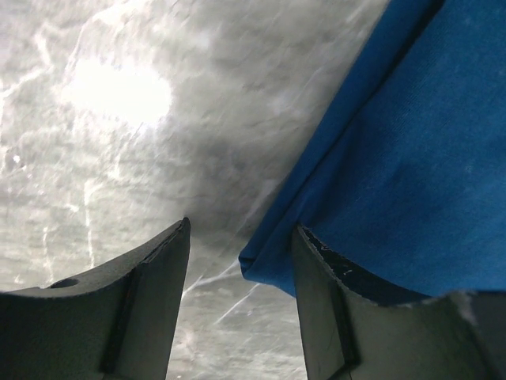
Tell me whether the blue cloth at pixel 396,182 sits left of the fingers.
No
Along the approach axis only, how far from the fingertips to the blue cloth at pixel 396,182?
Estimated 1.0 cm.
